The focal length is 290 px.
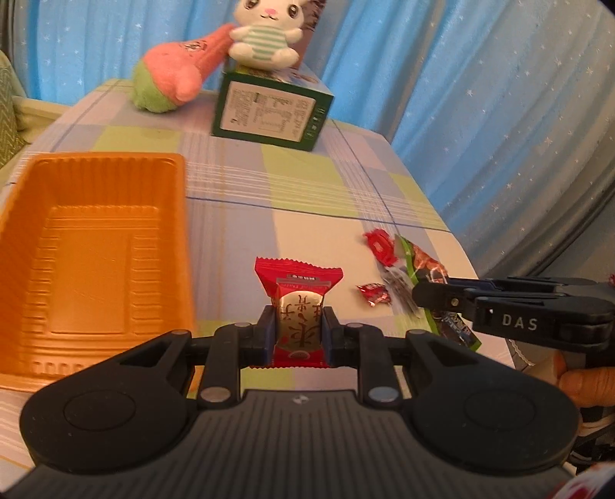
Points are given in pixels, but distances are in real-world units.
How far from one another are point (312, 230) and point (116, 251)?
257mm

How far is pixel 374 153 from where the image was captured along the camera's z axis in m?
0.664

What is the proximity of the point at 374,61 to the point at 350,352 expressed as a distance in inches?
33.75

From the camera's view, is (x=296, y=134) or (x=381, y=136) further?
(x=381, y=136)

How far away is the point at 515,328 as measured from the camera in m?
0.114

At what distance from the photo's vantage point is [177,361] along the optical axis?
0.075 meters

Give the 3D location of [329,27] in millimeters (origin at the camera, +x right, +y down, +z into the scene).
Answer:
(71, -534, 561)

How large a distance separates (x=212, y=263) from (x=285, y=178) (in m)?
0.207

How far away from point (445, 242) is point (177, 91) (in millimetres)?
572

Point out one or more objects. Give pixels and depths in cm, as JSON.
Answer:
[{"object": "pink-green plush", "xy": [176, 82], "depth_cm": 41.9}, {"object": "green box", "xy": [271, 109], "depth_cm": 46.4}, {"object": "red wrapped cake snack", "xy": [299, 303], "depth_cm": 14.2}, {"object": "white rabbit plush", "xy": [265, 32], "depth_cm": 38.6}, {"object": "empty orange tray", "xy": [93, 215], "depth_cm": 28.4}]

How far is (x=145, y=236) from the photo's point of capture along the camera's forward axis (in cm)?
29.8

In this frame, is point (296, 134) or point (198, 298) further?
point (296, 134)

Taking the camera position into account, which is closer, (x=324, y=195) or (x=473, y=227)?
(x=324, y=195)

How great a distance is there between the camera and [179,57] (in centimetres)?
42.3

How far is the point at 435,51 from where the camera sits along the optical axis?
61.3 centimetres

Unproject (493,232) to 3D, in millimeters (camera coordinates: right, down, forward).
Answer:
(814, -44, 1013)

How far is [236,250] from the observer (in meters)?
0.336

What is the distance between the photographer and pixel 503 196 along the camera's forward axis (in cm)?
91.7
